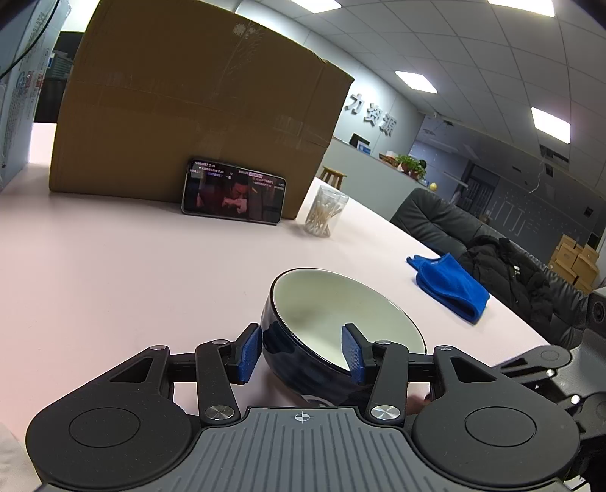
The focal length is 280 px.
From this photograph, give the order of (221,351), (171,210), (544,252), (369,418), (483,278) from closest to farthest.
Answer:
(369,418)
(221,351)
(171,210)
(483,278)
(544,252)

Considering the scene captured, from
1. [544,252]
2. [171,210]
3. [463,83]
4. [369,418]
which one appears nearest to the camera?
[369,418]

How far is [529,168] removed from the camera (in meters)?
3.587

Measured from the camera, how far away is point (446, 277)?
0.476 m

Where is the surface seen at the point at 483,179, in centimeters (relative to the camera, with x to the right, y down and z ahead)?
(375.9, -171.6, 489.0)

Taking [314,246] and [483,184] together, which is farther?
[483,184]

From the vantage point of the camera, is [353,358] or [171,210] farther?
[171,210]

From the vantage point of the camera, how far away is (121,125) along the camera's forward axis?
0.812 ft

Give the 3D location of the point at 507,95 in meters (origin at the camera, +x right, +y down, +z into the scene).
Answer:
(2.251, -1.834, 2.109)

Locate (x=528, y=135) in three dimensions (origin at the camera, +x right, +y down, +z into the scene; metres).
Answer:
(3.014, -1.701, 2.625)

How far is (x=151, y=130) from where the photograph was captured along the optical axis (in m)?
0.271

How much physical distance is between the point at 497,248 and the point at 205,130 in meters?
1.508

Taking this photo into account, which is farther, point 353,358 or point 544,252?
point 544,252

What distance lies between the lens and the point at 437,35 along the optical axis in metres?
1.833

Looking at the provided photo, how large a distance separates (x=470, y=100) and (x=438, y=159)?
245.0cm

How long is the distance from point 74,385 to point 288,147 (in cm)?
36.5

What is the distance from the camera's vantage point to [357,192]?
9.965 ft

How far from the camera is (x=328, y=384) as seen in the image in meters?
0.121

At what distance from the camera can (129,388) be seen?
61 mm

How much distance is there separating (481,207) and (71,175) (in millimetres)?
6143

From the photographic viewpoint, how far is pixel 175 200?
0.343m

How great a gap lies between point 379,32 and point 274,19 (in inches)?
54.68

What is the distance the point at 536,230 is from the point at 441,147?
2612 millimetres
